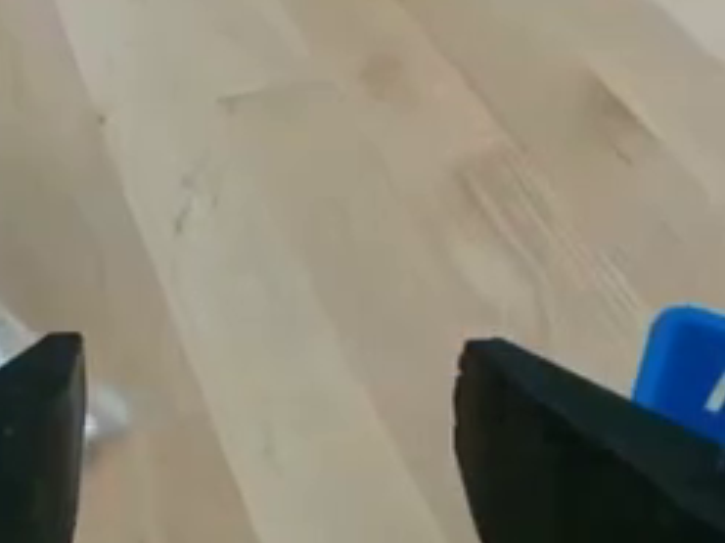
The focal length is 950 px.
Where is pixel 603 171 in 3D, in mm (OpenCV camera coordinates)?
(81, -35, 350)

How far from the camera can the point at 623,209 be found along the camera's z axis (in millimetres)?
339

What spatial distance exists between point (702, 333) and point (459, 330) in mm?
80

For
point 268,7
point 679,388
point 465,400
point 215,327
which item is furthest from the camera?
point 268,7

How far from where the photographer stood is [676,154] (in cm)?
35.8

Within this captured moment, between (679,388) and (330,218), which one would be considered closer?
(679,388)

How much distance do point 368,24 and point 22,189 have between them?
16.0 centimetres

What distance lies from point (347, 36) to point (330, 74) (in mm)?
26

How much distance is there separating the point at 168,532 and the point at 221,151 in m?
0.147

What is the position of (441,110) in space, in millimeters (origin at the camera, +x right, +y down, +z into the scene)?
(28, -61, 366)

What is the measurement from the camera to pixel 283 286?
1.012 ft

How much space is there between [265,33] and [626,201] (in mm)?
156

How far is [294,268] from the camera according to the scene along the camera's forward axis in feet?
1.028

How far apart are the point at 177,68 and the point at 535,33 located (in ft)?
0.477

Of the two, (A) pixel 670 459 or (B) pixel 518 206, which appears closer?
(A) pixel 670 459

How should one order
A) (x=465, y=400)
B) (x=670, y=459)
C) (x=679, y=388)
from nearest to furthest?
1. (x=670, y=459)
2. (x=465, y=400)
3. (x=679, y=388)

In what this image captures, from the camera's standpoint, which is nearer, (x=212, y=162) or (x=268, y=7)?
(x=212, y=162)

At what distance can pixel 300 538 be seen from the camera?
25.6cm

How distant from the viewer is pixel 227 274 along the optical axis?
0.309m

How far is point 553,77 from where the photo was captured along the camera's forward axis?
382 millimetres

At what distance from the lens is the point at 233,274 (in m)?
0.310

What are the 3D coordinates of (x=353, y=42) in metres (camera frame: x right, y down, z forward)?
(-0.005, -0.094, 0.390)

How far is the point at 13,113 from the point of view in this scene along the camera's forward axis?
13.86 inches
